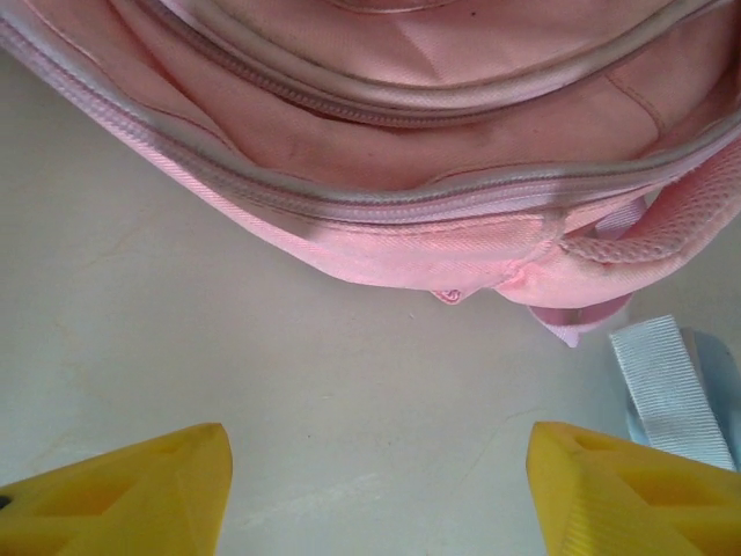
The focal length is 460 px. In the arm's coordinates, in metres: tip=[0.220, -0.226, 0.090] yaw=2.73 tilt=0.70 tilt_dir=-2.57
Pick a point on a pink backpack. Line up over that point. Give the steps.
Pink backpack: pixel (446, 147)
Spot straight below the gripper: (292, 394)
Gap right in the image ~ 0.025 m
Gap up in the image ~ 0.070 m
Image right, in the arm's axes = (cos(yaw), sin(yaw)) = (cos(2.73), sin(2.73)) = (-0.916, 0.400)
Image up, in the arm's axes = (-sin(yaw), cos(yaw)) = (-0.400, -0.916)
Move = gap right * image right + gap up * image up = 0.025 * (-0.916, 0.400) + 0.070 * (-0.400, -0.916) = (-0.051, -0.054) m
Goal = tip + move = (0.220, -0.226) + (-0.051, -0.054) = (0.169, -0.280) m
Length of the move = sqrt((-0.051)**2 + (-0.054)**2) = 0.074 m
Lined up before the move (within 0.02 m)? 0.074 >= 0.02, so no
